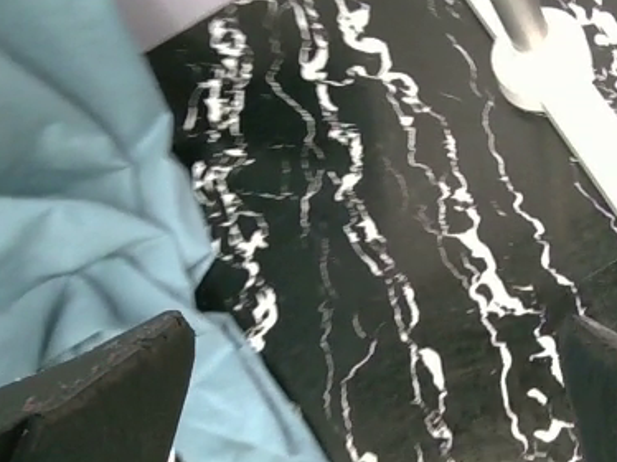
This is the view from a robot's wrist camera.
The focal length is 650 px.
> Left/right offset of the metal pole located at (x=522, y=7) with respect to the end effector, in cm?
Right by 7.3 centimeters.
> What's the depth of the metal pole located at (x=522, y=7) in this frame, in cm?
Roughly 33.5 centimeters.
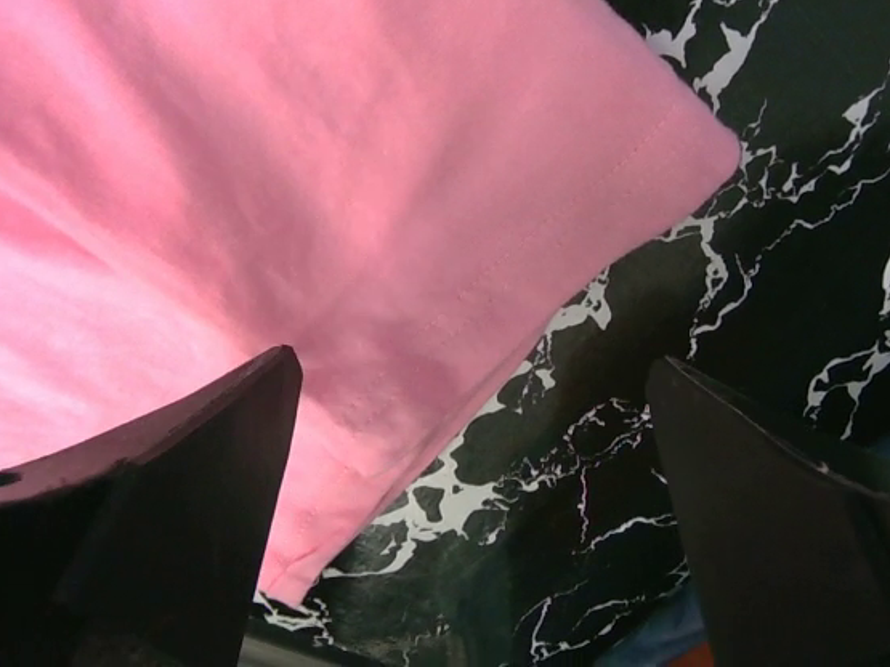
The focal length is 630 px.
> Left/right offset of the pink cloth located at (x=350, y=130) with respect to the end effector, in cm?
Left by 2.6 centimeters.
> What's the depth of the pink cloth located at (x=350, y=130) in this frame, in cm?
Roughly 13.8 centimeters.
